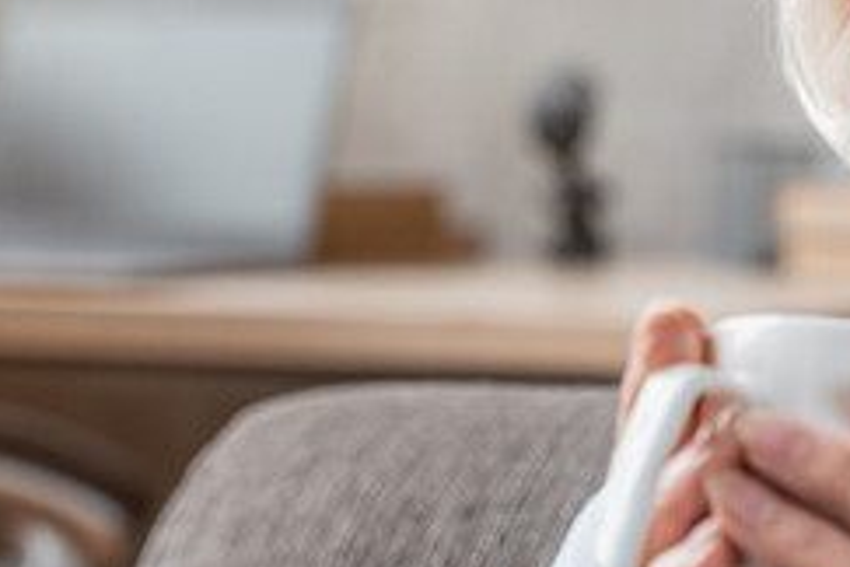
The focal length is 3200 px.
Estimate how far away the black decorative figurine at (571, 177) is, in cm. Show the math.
Endpoints: (560, 69), (574, 264)
Real size ≈ 17.7 cm
Size in pixels = √((574 − 560)² + (264 − 69)²) = 196 px
Depth = focal length × real size ÷ size in pixels = 3200 × 17.7 ÷ 196 = 289.0 cm
